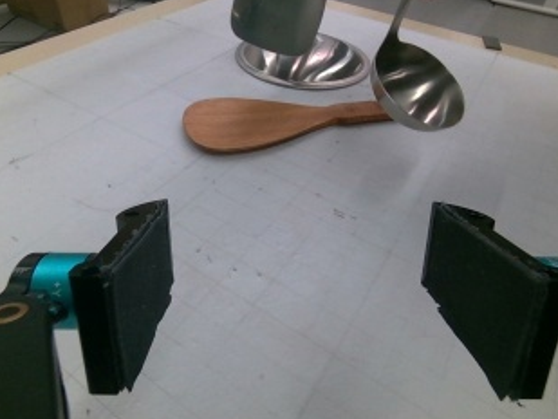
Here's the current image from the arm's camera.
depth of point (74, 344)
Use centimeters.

It's about 18.3 cm away.

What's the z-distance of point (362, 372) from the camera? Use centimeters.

Somewhere near 18.8 cm.

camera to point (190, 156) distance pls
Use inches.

11.6 in.

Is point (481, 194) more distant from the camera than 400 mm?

no

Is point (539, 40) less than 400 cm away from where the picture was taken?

yes

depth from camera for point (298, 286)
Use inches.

Around 8.7 in.

